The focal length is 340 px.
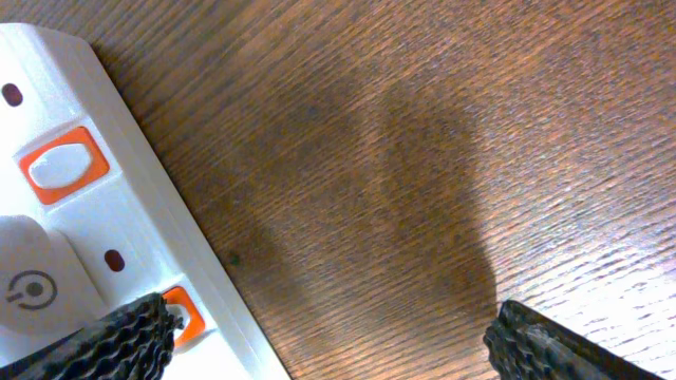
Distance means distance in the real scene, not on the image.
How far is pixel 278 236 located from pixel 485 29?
0.084 meters

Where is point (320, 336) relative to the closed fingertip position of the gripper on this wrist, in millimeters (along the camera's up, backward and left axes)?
(-14, -19, 5)

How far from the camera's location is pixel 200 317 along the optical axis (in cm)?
9.9

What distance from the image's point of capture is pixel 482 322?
3.99 inches

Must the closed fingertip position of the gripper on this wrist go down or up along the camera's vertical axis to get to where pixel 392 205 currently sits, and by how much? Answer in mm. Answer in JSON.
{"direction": "up", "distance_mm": 30}

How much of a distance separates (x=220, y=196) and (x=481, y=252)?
8.3 cm

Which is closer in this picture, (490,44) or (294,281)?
(490,44)

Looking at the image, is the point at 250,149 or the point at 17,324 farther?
the point at 250,149

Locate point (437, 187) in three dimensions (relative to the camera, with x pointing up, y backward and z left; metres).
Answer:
(0.000, -0.098, -0.029)

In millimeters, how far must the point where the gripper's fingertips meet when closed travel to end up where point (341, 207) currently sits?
31

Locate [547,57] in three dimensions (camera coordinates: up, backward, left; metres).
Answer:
(0.034, -0.087, -0.054)

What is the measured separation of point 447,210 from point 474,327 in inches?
1.45

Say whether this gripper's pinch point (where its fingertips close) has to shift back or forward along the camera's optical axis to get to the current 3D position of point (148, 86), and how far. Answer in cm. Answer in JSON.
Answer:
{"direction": "forward", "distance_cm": 1.8}

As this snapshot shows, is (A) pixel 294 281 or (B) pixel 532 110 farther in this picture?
(A) pixel 294 281

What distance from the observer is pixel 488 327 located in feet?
0.331

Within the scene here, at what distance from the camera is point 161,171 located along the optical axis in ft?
0.363

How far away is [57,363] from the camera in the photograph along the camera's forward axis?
2.34 inches

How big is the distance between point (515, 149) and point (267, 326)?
0.314 ft

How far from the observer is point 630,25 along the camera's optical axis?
3.24 inches

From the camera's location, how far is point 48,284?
0.079 metres

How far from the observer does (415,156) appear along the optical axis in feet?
0.321

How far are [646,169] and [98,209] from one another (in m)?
0.146

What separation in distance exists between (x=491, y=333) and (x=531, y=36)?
8.1 centimetres

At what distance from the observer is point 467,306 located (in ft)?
0.333

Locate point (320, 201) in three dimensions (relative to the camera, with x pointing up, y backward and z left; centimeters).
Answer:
(-0.4, -10.6, 0.4)
